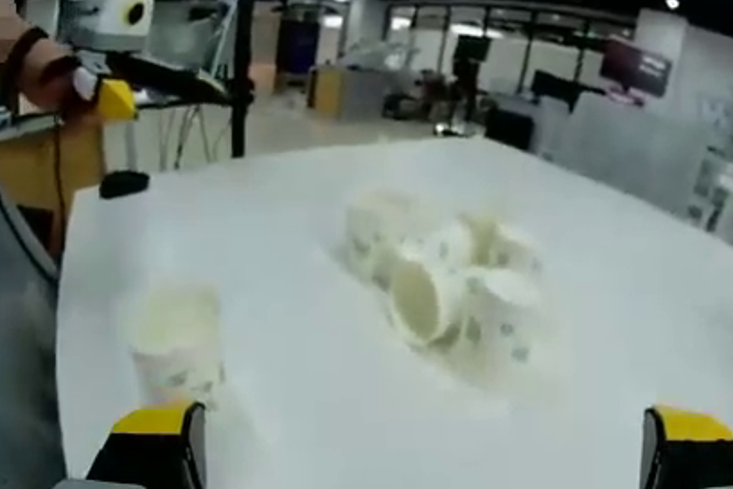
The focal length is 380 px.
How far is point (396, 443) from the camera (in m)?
0.23
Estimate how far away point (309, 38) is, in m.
5.35
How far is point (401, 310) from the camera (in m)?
0.34
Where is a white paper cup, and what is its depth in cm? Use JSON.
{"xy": [426, 290], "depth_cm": 30.9}
